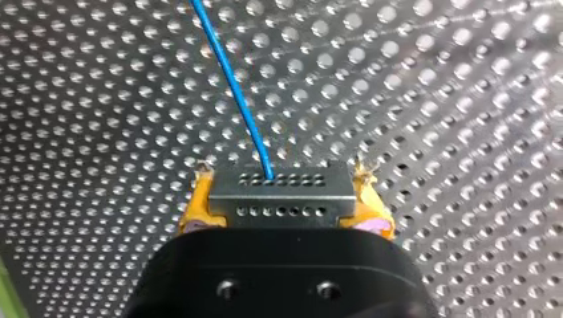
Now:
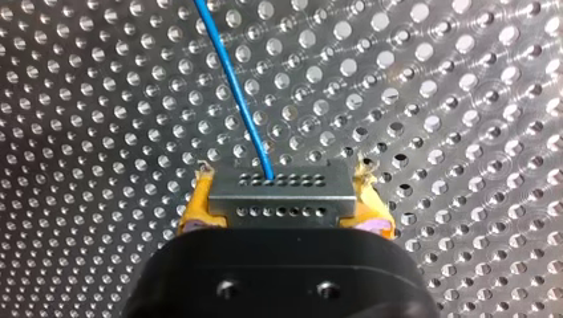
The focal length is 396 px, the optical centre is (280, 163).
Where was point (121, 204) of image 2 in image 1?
[130, 200]
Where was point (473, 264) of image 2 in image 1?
[463, 264]
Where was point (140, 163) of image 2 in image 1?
[147, 164]
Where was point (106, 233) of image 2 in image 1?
[115, 225]
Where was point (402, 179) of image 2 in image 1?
[403, 186]
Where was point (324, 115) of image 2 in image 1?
[331, 126]
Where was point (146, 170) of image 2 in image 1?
[154, 170]
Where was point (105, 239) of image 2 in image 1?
[114, 230]
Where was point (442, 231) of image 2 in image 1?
[437, 233]
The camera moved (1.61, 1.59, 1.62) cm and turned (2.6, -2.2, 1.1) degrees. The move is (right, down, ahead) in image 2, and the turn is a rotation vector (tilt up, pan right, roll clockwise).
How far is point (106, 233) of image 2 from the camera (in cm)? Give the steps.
Match in image 1: (115, 225)
Lens distortion: small
With the camera's turn undone = (115, 225) rotated by (-2.6, 2.2, -1.1) degrees = (133, 245)
Parallax in x = 133 - 106 = 27 px
Pixels from centre = 133 - 280 = -147 px
Depth = (focal length · move right - pixels from centre · move ahead) / parallax = (396 · 1.61 - (-147) · 1.62) / 27 = (637.56 - (-238.14)) / 27 = 875.7 / 27 = 32.4 cm
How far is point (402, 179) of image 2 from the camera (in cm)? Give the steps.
Match in image 1: (403, 186)
Lens distortion: small
With the camera's turn undone = (403, 186) rotated by (-2.6, 2.2, -1.1) degrees = (421, 202)
Parallax in y = 202 - 179 = 23 px
Pixels from centre = 202 - 163 = 39 px
Depth = (focal length · move down - pixels from centre · move ahead) / parallax = (396 · 1.59 - 39 · 1.62) / 23 = (629.64 - 63.18) / 23 = 566.46 / 23 = 24.6 cm
